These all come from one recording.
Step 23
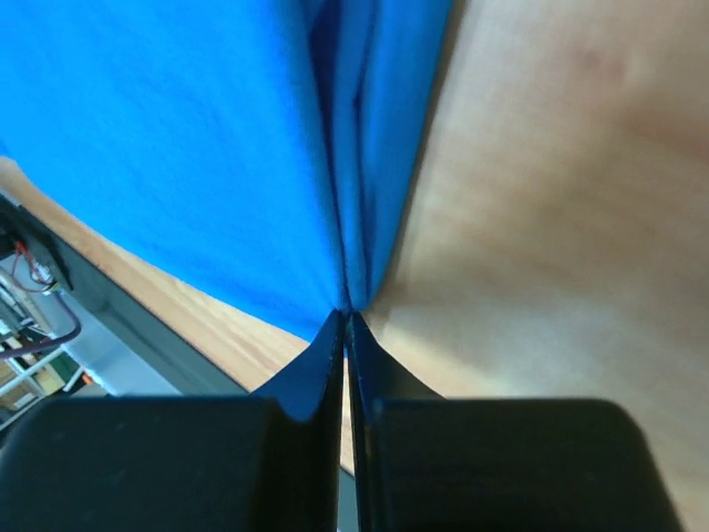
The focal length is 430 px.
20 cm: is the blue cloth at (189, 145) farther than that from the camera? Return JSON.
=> {"answer": false}
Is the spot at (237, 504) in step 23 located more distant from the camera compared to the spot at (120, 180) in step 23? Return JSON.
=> {"answer": false}
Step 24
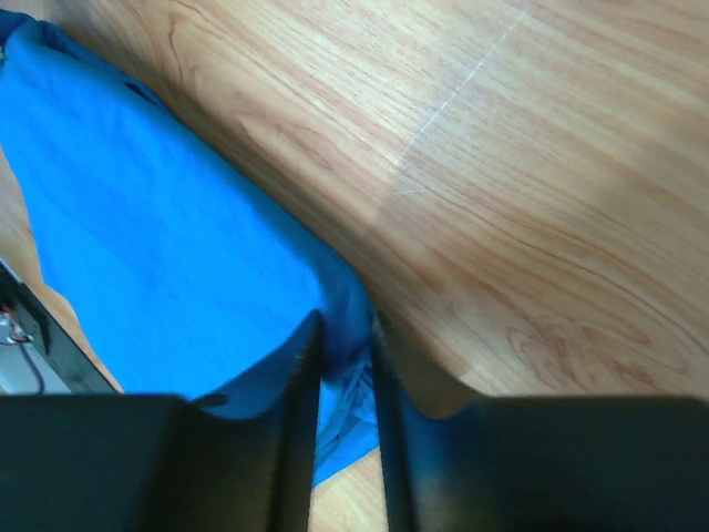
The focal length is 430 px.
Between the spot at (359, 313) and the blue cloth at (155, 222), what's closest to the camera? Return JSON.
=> {"answer": "spot at (359, 313)"}
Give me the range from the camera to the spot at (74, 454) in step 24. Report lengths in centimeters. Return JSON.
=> {"answer_cm": 3.1}
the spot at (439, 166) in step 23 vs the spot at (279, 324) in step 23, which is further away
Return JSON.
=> {"answer": "spot at (279, 324) in step 23"}
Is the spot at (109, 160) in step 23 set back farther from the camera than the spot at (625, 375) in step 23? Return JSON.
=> {"answer": true}
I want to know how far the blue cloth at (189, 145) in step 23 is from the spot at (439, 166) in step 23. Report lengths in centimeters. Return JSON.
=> {"answer_cm": 9.4}
